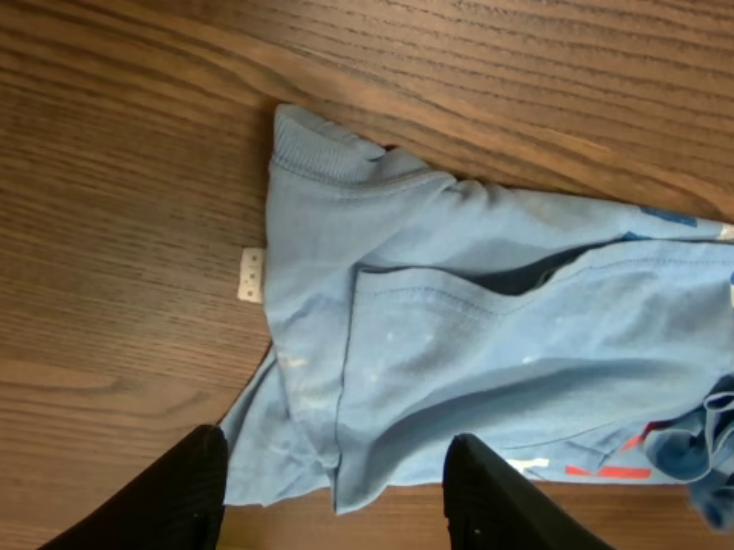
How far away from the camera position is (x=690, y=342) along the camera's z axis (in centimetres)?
24.1

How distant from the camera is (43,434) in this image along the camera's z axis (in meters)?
0.24

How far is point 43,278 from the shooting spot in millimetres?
198

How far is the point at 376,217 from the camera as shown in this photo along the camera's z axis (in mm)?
207

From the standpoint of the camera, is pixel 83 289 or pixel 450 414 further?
pixel 450 414

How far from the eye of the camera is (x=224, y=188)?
192 millimetres

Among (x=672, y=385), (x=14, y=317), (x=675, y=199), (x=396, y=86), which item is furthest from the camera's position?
(x=672, y=385)

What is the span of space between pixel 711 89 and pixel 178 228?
0.22 meters

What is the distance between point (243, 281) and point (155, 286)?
0.04 m

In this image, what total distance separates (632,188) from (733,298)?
0.09 m

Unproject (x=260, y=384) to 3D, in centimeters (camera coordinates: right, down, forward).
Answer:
(-5.2, 5.3, 24.0)

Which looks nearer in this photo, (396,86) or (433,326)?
(396,86)

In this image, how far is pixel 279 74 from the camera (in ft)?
0.57

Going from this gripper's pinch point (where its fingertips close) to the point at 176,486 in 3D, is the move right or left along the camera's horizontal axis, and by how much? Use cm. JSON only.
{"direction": "left", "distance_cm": 2.0}

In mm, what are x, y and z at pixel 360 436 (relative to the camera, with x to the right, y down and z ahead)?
(-4, 84, 260)

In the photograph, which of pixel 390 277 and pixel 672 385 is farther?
pixel 672 385

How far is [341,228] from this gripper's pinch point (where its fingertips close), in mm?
124

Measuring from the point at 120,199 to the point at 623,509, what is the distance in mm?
362

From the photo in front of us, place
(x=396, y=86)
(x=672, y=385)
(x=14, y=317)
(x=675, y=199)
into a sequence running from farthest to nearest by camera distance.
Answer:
(x=672, y=385) → (x=675, y=199) → (x=14, y=317) → (x=396, y=86)

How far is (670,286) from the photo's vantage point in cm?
23.8

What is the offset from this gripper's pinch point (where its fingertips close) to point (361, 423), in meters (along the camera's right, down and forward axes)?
(0.003, 0.043, 0.161)

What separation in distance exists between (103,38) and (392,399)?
195 mm

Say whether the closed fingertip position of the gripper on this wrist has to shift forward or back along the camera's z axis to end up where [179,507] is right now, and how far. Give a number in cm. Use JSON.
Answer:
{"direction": "back", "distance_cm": 2.7}

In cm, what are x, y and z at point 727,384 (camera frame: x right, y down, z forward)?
(18.5, 5.6, 26.4)

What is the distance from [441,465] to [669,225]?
15.7cm

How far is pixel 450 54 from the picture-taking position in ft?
0.59

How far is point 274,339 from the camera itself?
218mm
